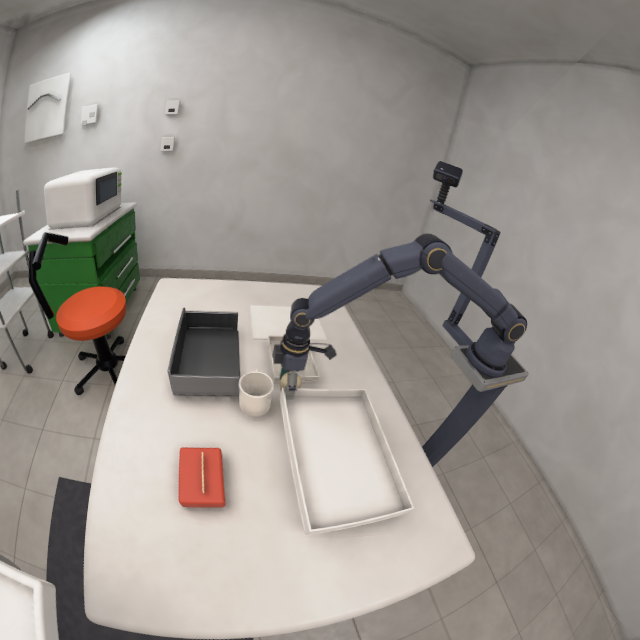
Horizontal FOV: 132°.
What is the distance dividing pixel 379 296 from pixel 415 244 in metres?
2.710

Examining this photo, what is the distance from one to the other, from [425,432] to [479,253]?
1336 mm

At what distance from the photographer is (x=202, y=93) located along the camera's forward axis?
165.8 cm

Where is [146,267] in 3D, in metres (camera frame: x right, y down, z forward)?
(-1.795, -0.543, 2.452)

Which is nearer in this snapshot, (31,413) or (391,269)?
(391,269)

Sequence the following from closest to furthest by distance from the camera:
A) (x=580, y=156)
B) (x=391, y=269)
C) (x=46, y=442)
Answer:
1. (x=391, y=269)
2. (x=46, y=442)
3. (x=580, y=156)

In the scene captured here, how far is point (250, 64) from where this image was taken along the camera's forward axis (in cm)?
160.0

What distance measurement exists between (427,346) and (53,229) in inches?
128.75

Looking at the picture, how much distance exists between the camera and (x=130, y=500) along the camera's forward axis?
41.4 centimetres

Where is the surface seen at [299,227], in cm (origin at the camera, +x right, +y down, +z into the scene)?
(-20.5, -92.4, 266.4)

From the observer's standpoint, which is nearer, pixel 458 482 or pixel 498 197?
pixel 458 482

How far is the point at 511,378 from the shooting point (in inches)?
25.85

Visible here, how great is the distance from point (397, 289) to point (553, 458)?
8.578 feet

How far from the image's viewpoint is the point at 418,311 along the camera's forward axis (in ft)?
10.148

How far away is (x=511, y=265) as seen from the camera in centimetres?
188.3

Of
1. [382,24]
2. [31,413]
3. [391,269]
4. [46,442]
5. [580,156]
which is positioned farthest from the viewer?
[382,24]

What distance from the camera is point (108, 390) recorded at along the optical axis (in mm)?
1350

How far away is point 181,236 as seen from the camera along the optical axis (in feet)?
7.838

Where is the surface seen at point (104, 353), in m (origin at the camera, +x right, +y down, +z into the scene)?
(-1.348, 0.210, 1.364)

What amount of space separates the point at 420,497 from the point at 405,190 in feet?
9.393

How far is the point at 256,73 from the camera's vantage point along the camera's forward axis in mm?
1668

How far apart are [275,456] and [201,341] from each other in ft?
1.534
